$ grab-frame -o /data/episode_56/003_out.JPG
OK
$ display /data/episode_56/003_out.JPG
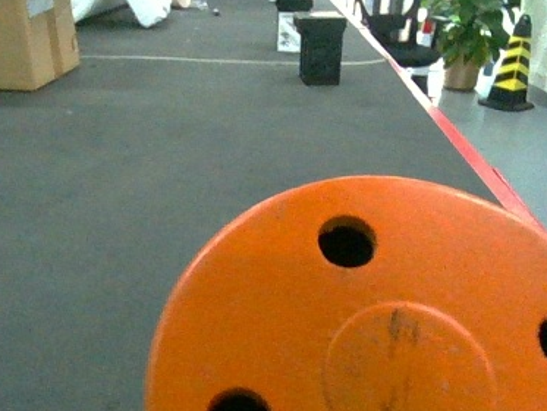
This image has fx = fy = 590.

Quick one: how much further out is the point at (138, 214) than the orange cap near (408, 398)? 612 millimetres
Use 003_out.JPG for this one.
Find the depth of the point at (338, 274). 79 millimetres
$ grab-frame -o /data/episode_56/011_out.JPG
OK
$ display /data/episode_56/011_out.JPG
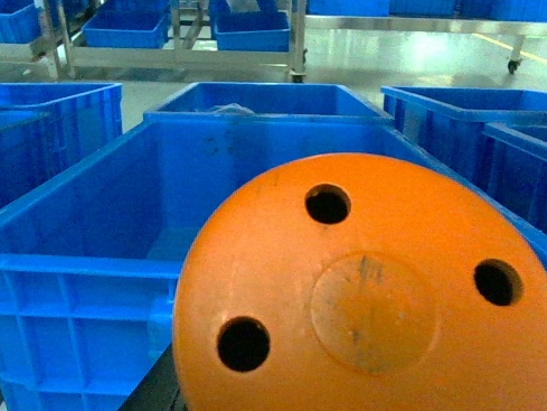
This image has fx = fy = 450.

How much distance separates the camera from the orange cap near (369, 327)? 69 millimetres
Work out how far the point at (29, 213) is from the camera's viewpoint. 275 millimetres
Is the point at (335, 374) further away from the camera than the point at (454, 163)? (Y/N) N
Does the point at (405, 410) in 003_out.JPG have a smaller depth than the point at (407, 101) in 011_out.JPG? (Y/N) Y
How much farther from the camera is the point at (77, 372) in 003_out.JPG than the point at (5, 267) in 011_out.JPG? 226 millimetres
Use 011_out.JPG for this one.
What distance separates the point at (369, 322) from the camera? 69 millimetres
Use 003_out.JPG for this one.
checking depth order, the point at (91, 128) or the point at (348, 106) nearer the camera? the point at (91, 128)
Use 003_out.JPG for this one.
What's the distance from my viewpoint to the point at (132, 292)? 529 millimetres
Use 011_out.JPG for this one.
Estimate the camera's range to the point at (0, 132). 506 millimetres
